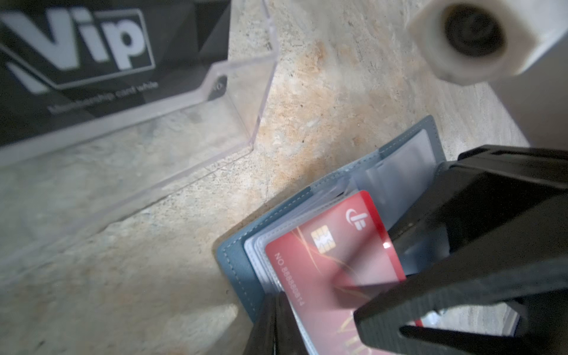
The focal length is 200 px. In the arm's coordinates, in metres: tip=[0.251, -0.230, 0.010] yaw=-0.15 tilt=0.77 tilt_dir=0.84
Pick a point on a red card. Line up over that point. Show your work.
Red card: at (332, 261)
Spot straight below the gripper: (265, 299)
Error right in the picture ≈ 0.021 m
Error up in the picture ≈ 0.018 m
Picture right, in the arm's axes = (cos(yaw), sin(yaw)) = (cos(-0.15), sin(-0.15)) = (0.989, -0.149)
Picture up, in the arm's axes = (-sin(yaw), cos(yaw)) = (0.149, 0.989)
Move = error right × picture right + error up × picture up = 0.021 × (0.989, -0.149) + 0.018 × (0.149, 0.989) = (0.023, 0.015) m
Target = tip + move = (0.251, -0.230) + (0.023, 0.015) = (0.274, -0.215) m
Distance to move = √(0.023² + 0.015²) = 0.027 m
Lined up before moving (within 0.02 m)? 0.027 ≥ 0.02, so no
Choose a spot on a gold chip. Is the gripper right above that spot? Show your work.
Gold chip: at (322, 243)
Spot straight below the gripper: (265, 299)
Error right in the picture ≈ 0.017 m
Error up in the picture ≈ 0.027 m
Picture right, in the arm's axes = (cos(yaw), sin(yaw)) = (cos(-0.15), sin(-0.15)) = (0.989, -0.149)
Picture up, in the arm's axes = (-sin(yaw), cos(yaw)) = (0.149, 0.989)
Move = error right × picture right + error up × picture up = 0.017 × (0.989, -0.149) + 0.027 × (0.149, 0.989) = (0.021, 0.024) m
Target = tip + move = (0.251, -0.230) + (0.021, 0.024) = (0.272, -0.206) m
Distance to move = √(0.021² + 0.024²) = 0.032 m
Lined up (within 0.02 m)? 0.032 ≥ 0.02, so no
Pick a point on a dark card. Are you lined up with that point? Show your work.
Dark card: at (92, 55)
Spot straight below the gripper: (265, 299)
Error right in the picture ≈ -0.067 m
Error up in the picture ≈ 0.075 m
Picture right, in the arm's axes = (cos(yaw), sin(yaw)) = (cos(-0.15), sin(-0.15)) = (0.989, -0.149)
Picture up, in the arm's axes = (-sin(yaw), cos(yaw)) = (0.149, 0.989)
Move = error right × picture right + error up × picture up = -0.067 × (0.989, -0.149) + 0.075 × (0.149, 0.989) = (-0.055, 0.084) m
Target = tip + move = (0.251, -0.230) + (-0.055, 0.084) = (0.196, -0.146) m
Distance to move = √((-0.055)² + 0.084²) = 0.100 m
Lined up (within 0.02 m)? 0.100 ≥ 0.02, so no
